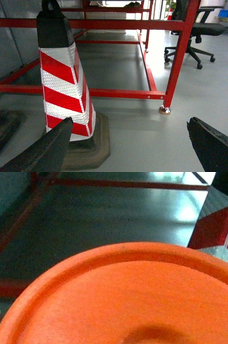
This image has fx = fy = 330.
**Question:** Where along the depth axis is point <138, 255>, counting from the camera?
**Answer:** 73 mm.

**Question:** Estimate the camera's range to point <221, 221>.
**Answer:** 542 mm.

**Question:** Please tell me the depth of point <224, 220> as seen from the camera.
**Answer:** 533 mm.

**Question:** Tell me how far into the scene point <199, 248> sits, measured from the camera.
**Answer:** 594 mm.

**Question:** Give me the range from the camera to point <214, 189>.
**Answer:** 570 mm.

